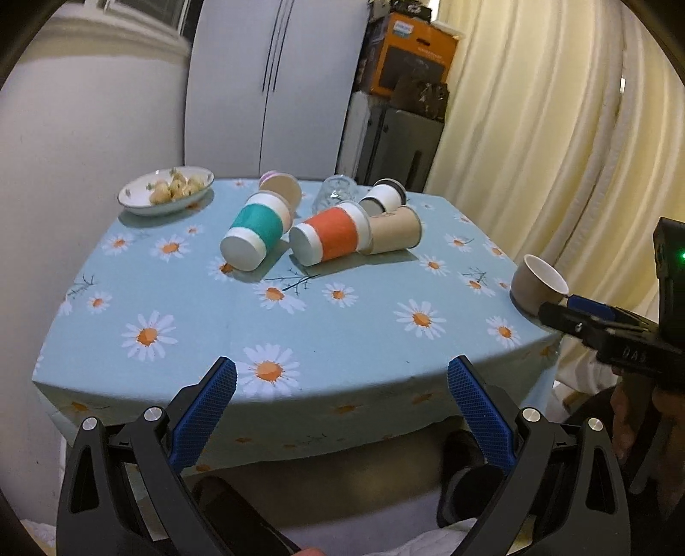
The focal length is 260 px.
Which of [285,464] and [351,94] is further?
[351,94]

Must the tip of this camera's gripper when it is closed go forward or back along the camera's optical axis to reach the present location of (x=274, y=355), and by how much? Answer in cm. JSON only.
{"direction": "forward", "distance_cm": 10.5}

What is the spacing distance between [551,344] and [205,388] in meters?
0.507

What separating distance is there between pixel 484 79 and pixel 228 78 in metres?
1.396

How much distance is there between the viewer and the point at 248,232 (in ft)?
0.932

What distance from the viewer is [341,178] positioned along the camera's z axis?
0.436 meters

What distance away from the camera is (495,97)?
83.7 cm

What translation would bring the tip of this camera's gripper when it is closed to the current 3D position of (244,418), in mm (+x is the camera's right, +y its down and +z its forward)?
(-93, 89, 82)

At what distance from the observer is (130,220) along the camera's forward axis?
0.349 meters

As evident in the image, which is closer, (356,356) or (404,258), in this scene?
(356,356)

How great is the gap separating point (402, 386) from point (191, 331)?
0.721ft

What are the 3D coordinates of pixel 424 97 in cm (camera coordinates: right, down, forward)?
(39.8, -94.6, 103.8)

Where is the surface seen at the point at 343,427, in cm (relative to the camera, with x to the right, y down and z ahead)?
(-0.2, 17.2, 29.0)

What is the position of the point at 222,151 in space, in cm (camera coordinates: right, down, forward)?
(-76.3, -84.6, 137.6)

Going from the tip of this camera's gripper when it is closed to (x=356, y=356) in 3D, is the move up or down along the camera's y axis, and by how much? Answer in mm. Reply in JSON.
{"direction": "down", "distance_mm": 34}

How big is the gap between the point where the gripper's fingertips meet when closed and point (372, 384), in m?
0.120

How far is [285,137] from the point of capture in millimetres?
1441

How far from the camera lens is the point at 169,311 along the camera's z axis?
0.241 m

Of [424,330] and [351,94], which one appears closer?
[424,330]

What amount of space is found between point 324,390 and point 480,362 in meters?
0.191

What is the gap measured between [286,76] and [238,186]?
1.224 metres

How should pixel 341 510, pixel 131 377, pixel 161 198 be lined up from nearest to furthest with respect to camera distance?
1. pixel 131 377
2. pixel 161 198
3. pixel 341 510

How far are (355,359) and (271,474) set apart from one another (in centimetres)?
43.8

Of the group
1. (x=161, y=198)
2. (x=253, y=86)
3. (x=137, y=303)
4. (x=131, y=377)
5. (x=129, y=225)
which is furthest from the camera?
(x=253, y=86)

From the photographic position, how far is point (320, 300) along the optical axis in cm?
30.2

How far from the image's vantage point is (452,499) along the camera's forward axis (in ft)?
1.331

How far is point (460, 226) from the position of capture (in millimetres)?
573
